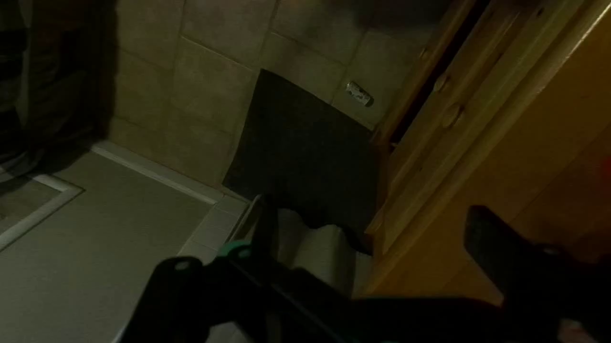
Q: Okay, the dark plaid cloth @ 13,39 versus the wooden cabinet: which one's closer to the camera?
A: wooden cabinet
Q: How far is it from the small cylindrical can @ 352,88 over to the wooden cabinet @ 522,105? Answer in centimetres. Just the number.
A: 88.0
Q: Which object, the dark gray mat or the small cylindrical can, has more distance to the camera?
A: dark gray mat
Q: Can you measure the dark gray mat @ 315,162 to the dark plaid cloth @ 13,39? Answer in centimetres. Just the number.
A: 109.0
